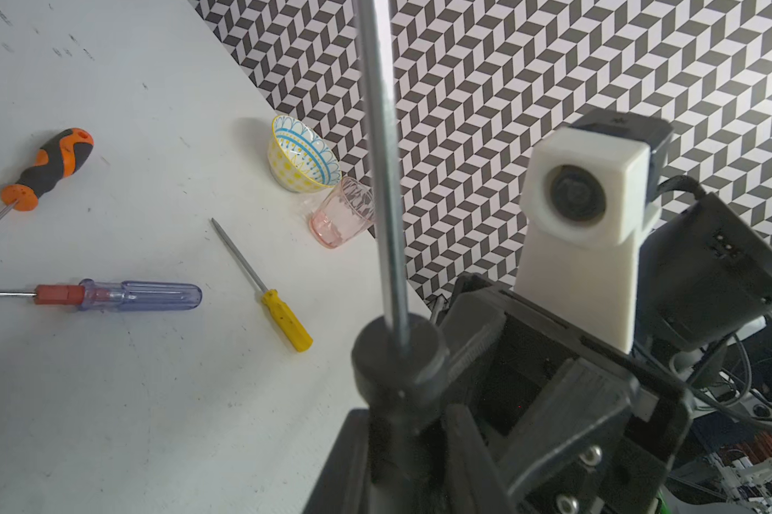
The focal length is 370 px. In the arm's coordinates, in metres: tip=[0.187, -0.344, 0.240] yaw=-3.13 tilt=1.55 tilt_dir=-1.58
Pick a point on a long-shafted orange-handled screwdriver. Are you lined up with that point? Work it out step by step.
Long-shafted orange-handled screwdriver: pixel (64, 153)
Spot straight below the gripper: below the image
Offset right in the image ≈ -0.167 m
Offset up in the image ≈ 0.210 m
Image right, in the arm's axes = (cos(yaw), sin(yaw)) = (cos(-3.13), sin(-3.13)) = (-1.000, -0.012)
Image up, in the arm's axes = (-sin(yaw), cos(yaw)) = (0.012, -1.000)
Move = offset right * image right + offset up * image up = -0.167 * (-1.000, -0.012) + 0.210 * (0.012, -1.000) = (0.170, -0.208) m
New position = tip + move = (0.187, -0.344) + (0.170, -0.208) = (0.357, -0.552) m
Distance to move = sqrt(0.170^2 + (-0.208)^2) = 0.269 m
Lined up (within 0.02 m)? 0.269 >= 0.02, so no
